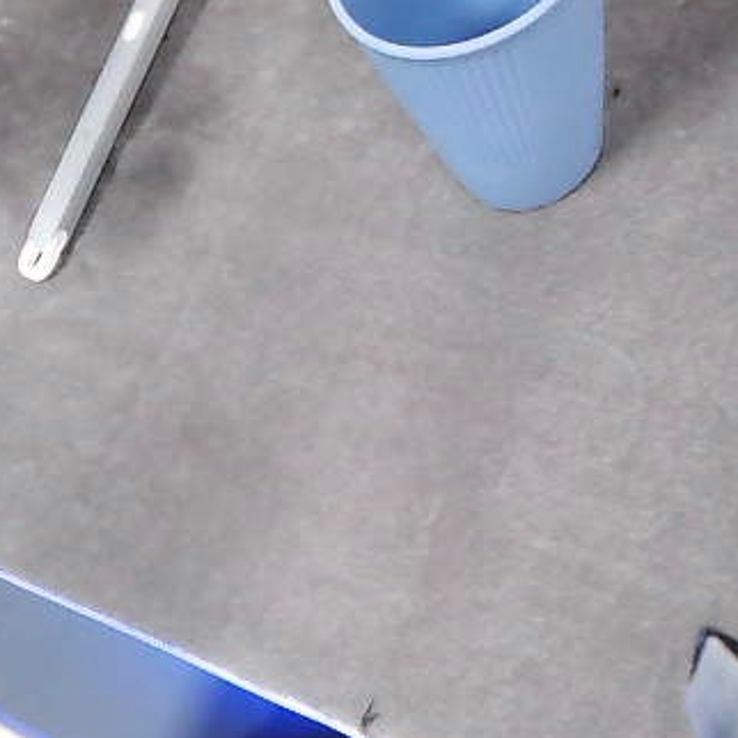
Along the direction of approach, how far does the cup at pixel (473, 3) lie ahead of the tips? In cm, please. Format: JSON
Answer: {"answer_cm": 28.7}
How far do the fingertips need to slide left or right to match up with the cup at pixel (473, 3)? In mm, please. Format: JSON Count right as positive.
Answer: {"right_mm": 49}
